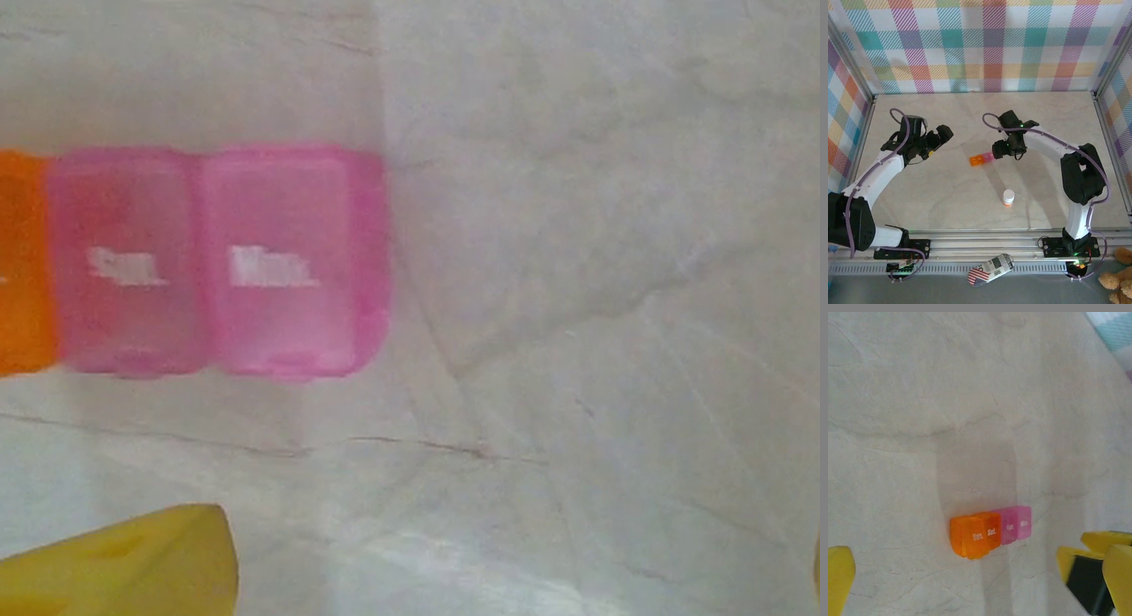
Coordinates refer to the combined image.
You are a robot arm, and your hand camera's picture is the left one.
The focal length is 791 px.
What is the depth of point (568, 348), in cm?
15.2
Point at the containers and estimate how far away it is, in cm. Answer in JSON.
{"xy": [177, 261], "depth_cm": 13.4}
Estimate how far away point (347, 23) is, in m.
0.148
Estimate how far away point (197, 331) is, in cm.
13.6
